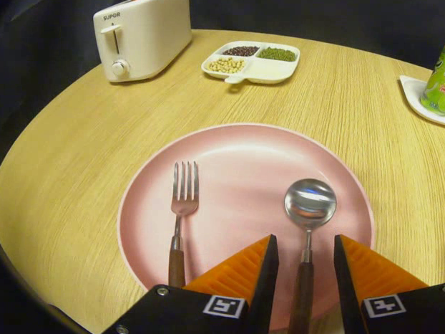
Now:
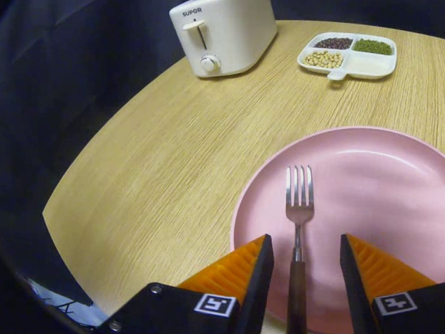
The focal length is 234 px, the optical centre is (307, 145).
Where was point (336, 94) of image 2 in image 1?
[233, 97]
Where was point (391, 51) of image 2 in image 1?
[294, 58]
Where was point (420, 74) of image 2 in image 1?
[319, 78]
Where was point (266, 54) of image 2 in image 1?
[176, 60]
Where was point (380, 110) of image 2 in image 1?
[273, 111]
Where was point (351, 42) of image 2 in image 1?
[257, 50]
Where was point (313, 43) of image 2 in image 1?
[221, 50]
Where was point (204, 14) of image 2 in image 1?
[121, 19]
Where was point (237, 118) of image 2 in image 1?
[137, 120]
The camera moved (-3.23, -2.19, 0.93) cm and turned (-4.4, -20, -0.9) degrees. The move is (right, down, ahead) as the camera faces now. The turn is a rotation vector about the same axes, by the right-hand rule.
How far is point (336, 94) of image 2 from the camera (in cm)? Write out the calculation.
Match in image 1: (233, 97)
Lens distortion: too large to triangulate
Estimated depth ≈ 30.1 cm
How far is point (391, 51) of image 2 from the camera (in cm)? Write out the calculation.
Match in image 1: (294, 58)
Lens distortion: too large to triangulate
Estimated depth ≈ 35.5 cm
